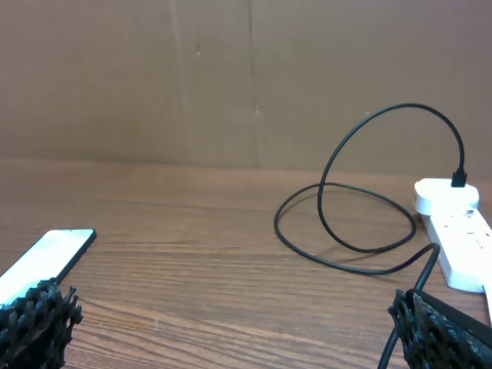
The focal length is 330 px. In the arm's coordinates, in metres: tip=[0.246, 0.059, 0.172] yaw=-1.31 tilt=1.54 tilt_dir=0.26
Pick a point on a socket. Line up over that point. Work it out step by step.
Socket: at (468, 240)
Going straight down, the gripper lands: below the picture
Error right in the picture ≈ 0.242 m
Error up in the picture ≈ 0.230 m
Picture right, in the arm's axes = (cos(yaw), sin(yaw)) = (cos(-1.31), sin(-1.31)) = (0.258, -0.966)
Picture up, in the arm's axes = (-sin(yaw), cos(yaw)) = (0.966, 0.258)
Move = error right · picture right + error up · picture up = 0.242 · (0.258, -0.966) + 0.230 · (0.966, 0.258) = (0.285, -0.174) m
Target = tip + move = (0.246, 0.059) + (0.285, -0.174) = (0.531, -0.115) m
Distance to move = √(0.285² + (-0.174)²) = 0.334 m
Lined up before the move (within 0.02 m)? 0.334 ≥ 0.02, so no
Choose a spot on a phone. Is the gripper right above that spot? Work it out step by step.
Phone: at (33, 272)
Going straight down, the gripper lands: below the picture
Error right in the picture ≈ -0.263 m
Error up in the picture ≈ 0.238 m
Picture right, in the arm's axes = (cos(yaw), sin(yaw)) = (cos(-1.31), sin(-1.31)) = (0.258, -0.966)
Picture up, in the arm's axes = (-sin(yaw), cos(yaw)) = (0.966, 0.258)
Move = error right · picture right + error up · picture up = -0.263 · (0.258, -0.966) + 0.238 · (0.966, 0.258) = (0.162, 0.315) m
Target = tip + move = (0.246, 0.059) + (0.162, 0.315) = (0.408, 0.374) m
Distance to move = √(0.162² + 0.315²) = 0.354 m
Lined up (within 0.02 m)? 0.354 ≥ 0.02, so no
